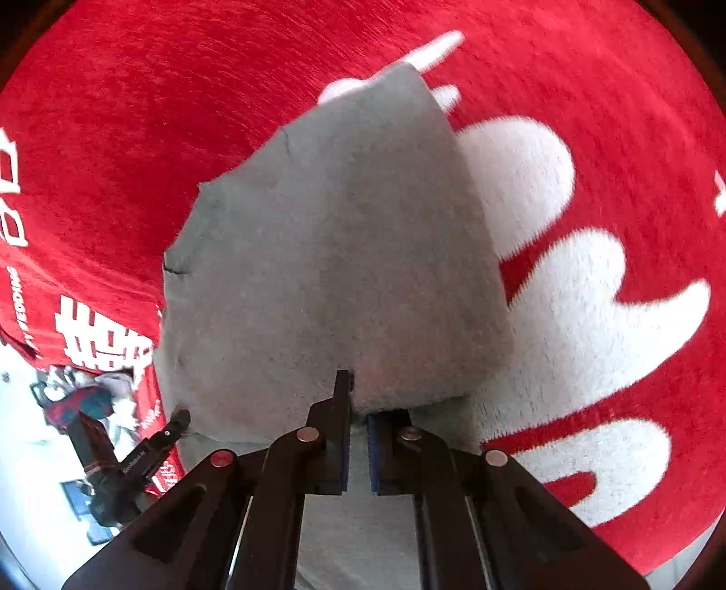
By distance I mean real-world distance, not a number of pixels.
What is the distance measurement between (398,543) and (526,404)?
0.329 ft

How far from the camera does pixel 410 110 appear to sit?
10.1 centimetres

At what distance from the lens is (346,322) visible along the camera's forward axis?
0.120 m

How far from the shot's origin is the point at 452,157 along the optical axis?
0.301 feet

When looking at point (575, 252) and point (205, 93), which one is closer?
point (575, 252)

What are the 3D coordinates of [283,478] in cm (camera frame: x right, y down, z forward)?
(-1.9, 4.4, 6.1)

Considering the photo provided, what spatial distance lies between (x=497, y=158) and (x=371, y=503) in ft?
0.554

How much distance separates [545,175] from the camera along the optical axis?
3.07 inches

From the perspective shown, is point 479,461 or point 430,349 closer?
point 479,461

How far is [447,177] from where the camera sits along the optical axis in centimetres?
9.3

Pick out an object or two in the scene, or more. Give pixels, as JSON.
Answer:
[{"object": "red blanket", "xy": [135, 113]}]

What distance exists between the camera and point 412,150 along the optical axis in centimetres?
10.2

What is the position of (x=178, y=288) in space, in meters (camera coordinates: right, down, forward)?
(-0.209, -0.025, 0.278)

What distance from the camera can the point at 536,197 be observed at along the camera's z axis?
8.1 centimetres

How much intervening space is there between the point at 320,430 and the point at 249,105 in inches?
8.70

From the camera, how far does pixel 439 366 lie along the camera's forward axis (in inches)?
3.62

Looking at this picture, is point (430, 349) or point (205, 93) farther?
point (205, 93)

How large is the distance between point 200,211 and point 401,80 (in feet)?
0.715
